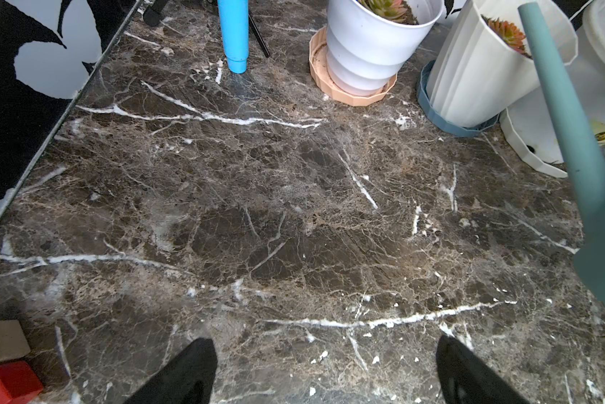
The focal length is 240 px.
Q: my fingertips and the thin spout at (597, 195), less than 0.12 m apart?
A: nope
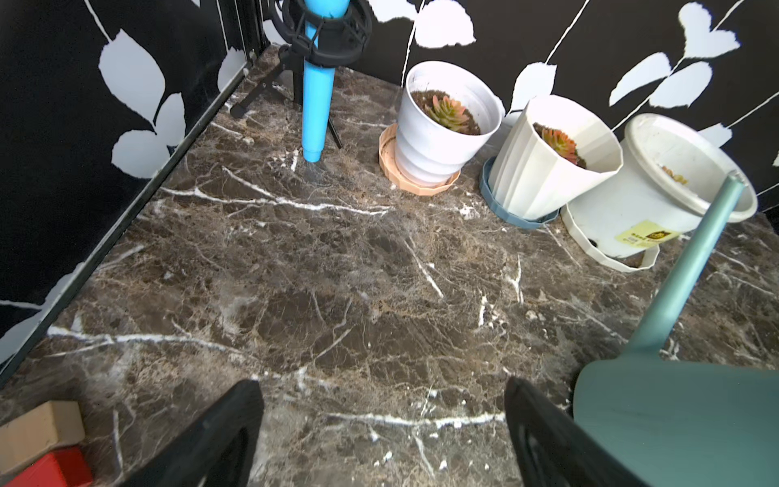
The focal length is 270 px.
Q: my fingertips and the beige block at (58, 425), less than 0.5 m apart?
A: yep
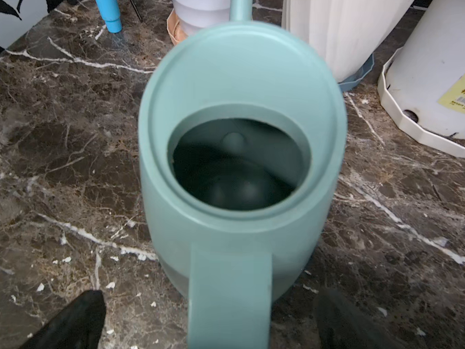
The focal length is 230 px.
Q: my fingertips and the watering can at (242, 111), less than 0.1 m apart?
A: yep
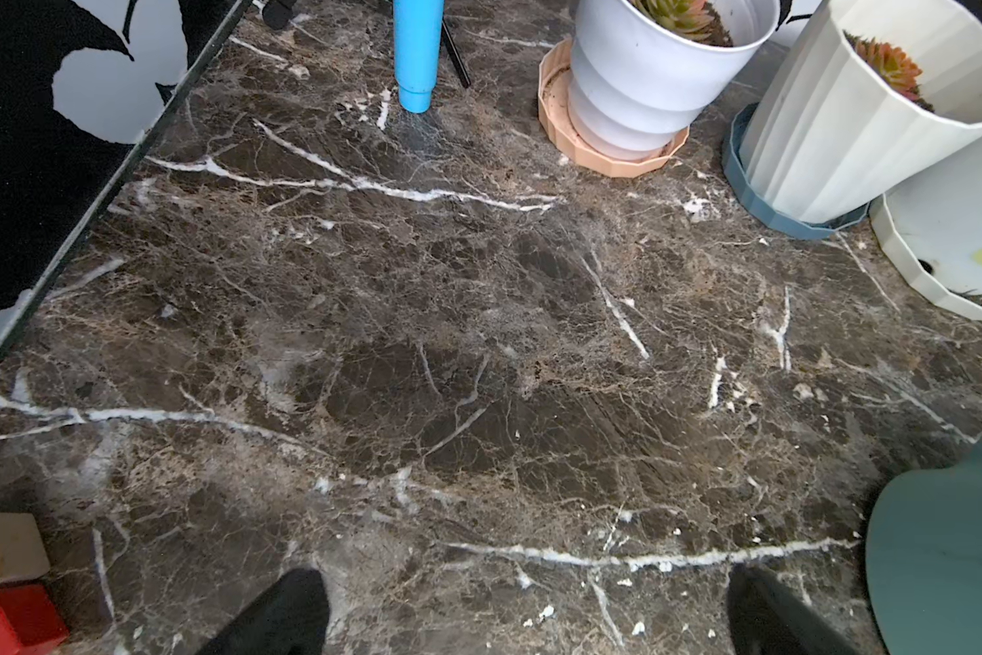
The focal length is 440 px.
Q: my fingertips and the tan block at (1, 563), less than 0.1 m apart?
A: nope
